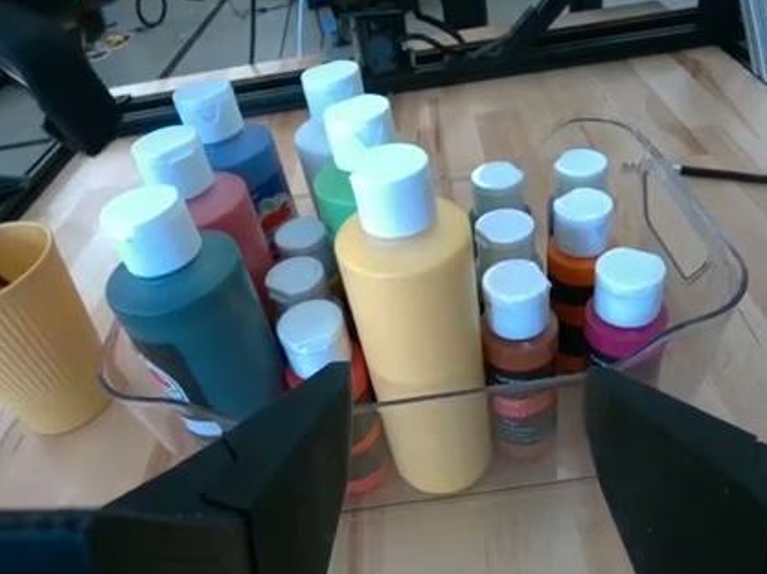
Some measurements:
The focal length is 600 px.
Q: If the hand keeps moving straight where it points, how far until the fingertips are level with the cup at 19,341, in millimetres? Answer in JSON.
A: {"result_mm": 178}
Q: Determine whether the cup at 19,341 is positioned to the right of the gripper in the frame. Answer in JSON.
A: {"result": false}
